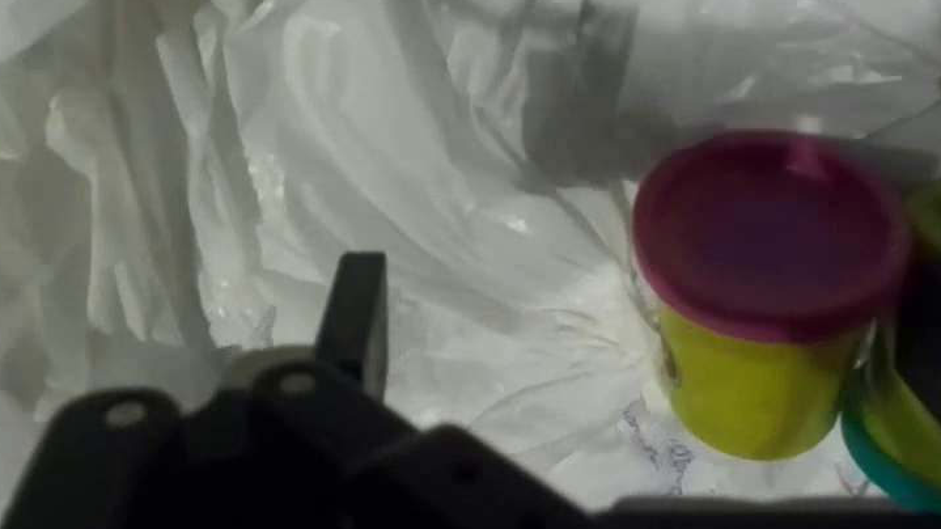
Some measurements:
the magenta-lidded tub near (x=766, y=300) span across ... 5 cm.
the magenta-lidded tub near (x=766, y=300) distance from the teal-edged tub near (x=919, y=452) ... 5 cm.
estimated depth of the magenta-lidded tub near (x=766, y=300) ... 17 cm.
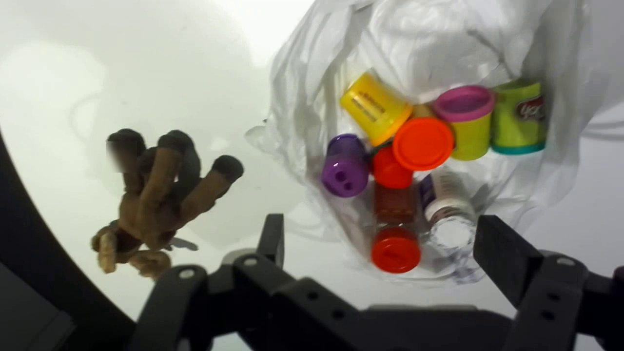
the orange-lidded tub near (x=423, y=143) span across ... 5 cm.
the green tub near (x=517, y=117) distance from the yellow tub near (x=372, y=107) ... 12 cm.
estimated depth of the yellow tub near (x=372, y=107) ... 32 cm.
